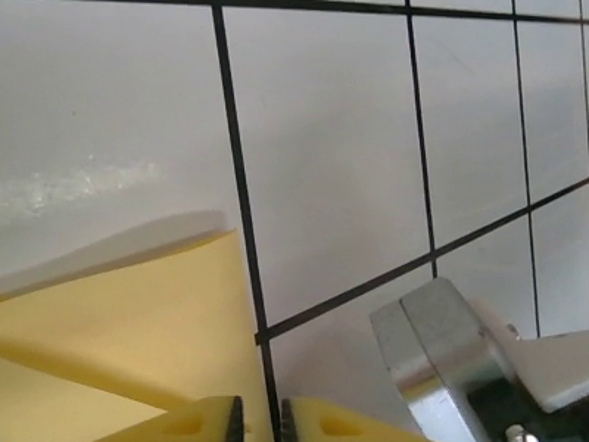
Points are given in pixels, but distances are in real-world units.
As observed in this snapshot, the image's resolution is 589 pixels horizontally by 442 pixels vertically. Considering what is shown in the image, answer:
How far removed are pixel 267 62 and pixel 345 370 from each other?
0.109m

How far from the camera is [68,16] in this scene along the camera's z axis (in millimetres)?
131

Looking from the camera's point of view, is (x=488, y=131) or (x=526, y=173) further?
(x=526, y=173)

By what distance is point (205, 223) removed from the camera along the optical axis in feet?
0.530

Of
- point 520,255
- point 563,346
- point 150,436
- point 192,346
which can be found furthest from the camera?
point 520,255

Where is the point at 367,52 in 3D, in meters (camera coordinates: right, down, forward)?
(0.026, -0.062, 0.213)

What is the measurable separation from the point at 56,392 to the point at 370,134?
13.8 cm

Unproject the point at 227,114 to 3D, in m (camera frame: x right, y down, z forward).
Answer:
(-0.019, -0.031, 0.166)

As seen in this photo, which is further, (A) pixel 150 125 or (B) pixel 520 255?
(B) pixel 520 255

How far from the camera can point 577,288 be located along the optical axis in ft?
1.236

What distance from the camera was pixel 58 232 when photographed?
0.130 m

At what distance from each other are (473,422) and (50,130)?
11.1 cm

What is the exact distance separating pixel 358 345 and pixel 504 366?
0.097 metres

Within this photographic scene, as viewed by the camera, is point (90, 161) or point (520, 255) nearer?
point (90, 161)

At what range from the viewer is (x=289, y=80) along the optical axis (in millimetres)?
185

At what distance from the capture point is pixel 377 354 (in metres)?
0.222

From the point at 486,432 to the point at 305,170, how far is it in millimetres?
99

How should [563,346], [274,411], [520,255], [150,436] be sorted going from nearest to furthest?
[150,436]
[563,346]
[274,411]
[520,255]

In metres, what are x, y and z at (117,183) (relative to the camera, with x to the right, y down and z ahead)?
(-0.044, -0.009, 0.141)

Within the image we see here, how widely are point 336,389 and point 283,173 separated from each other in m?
0.079

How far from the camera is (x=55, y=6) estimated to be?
0.128 metres

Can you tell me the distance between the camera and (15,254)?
0.123 m

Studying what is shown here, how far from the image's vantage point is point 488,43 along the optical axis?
0.928 ft
